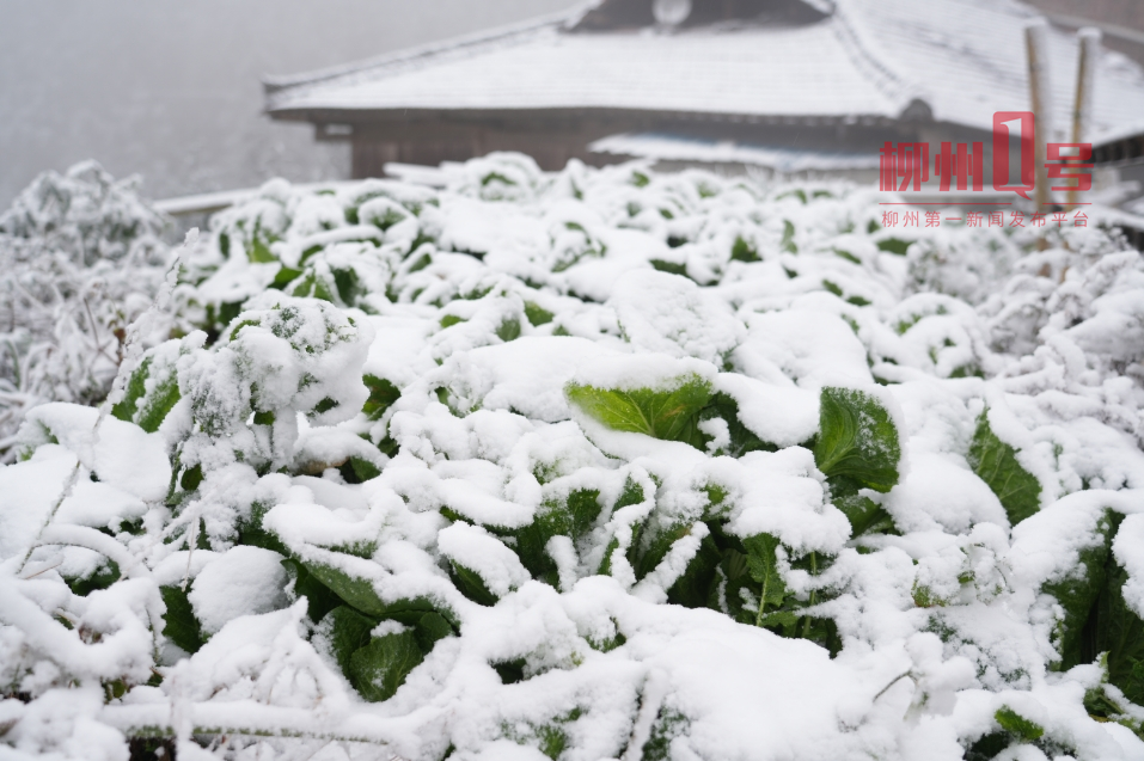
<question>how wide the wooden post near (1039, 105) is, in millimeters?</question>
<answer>66 mm</answer>
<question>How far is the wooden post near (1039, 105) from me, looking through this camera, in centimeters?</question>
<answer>325.4 cm</answer>
